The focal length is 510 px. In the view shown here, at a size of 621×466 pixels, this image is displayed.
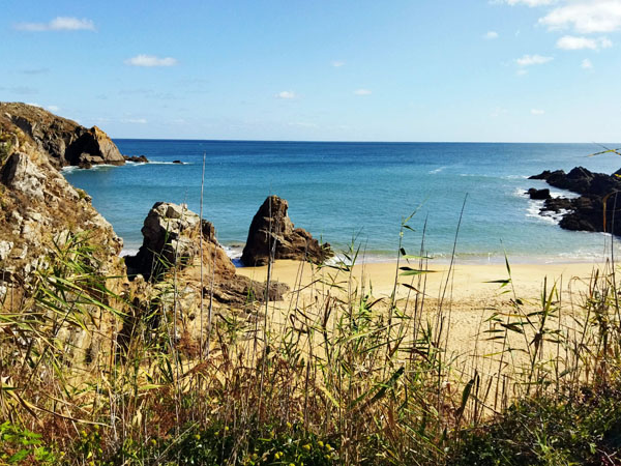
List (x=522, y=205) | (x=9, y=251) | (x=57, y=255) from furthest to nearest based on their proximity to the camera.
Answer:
1. (x=522, y=205)
2. (x=9, y=251)
3. (x=57, y=255)

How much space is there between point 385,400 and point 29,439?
2.32 m

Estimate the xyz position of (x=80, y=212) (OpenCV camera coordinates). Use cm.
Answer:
(-453, -40, 995)

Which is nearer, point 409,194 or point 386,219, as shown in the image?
point 386,219

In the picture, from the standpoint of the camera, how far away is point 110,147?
246ft

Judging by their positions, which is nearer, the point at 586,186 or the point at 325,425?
the point at 325,425

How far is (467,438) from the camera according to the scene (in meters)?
3.21

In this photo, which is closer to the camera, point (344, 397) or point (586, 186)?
point (344, 397)

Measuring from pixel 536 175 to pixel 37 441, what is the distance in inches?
2983

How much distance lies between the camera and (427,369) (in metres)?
3.54

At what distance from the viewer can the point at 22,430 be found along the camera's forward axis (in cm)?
290

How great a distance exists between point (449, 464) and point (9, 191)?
28.8 ft

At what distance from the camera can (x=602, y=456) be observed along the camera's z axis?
276 cm

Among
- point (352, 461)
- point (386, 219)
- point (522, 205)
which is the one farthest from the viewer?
point (522, 205)

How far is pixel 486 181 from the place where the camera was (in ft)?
210

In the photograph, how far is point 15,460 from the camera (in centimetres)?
247

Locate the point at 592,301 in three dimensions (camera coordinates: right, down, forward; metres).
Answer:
(2.15, 0.53, 3.89)

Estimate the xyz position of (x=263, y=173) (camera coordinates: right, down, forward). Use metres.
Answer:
(-6.80, -8.60, 73.34)

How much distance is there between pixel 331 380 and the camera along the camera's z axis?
10.7 feet

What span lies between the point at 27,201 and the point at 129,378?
673 centimetres

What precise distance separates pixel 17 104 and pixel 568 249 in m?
72.8

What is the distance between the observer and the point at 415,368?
12.8ft

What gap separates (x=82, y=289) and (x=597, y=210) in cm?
3345
